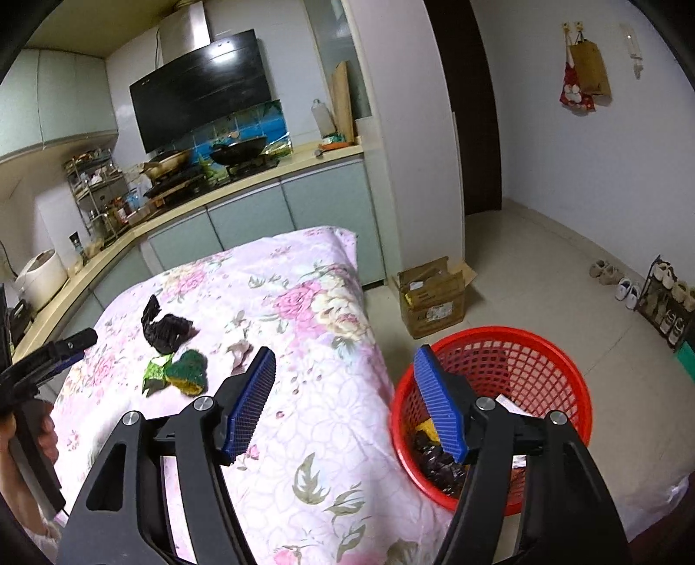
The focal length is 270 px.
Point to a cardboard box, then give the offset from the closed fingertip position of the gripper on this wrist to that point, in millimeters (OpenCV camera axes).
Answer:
(435, 296), offset (356, 5, 895)

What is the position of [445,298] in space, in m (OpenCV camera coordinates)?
(0.408, 0.053, 1.037)

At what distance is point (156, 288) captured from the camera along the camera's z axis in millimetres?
521

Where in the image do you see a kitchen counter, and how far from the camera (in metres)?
[247, 183], 1.046 metres

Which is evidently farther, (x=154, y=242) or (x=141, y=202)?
(x=141, y=202)

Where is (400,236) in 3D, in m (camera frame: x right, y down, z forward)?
(0.221, -0.197, 1.037)

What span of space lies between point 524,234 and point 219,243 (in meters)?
1.952

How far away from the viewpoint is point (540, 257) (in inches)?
53.44

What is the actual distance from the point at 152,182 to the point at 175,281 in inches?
52.59

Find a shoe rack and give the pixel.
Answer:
(669, 300)

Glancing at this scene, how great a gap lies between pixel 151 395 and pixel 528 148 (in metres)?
2.355

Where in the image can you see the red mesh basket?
(500, 333)

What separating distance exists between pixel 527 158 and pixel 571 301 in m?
1.205

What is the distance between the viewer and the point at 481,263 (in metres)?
1.451

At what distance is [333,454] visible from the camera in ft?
0.593

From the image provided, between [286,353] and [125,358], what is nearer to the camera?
[286,353]

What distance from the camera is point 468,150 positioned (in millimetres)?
1741

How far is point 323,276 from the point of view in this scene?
1.338 feet

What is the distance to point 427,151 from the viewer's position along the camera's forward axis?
864mm

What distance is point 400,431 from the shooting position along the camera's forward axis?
20.1cm

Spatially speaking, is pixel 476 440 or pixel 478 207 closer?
pixel 476 440
